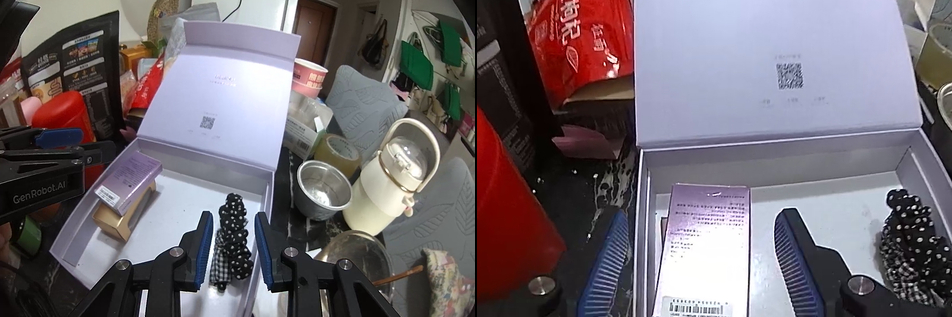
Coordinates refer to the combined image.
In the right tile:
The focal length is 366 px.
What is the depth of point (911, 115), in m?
0.252
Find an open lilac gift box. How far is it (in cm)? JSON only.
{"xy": [931, 188], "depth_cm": 23.6}
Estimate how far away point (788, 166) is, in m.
0.270
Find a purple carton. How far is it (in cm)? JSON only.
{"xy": [708, 253], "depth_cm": 19.3}
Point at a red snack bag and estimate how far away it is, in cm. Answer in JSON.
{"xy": [586, 15], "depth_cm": 27.4}
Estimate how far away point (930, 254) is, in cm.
18.7
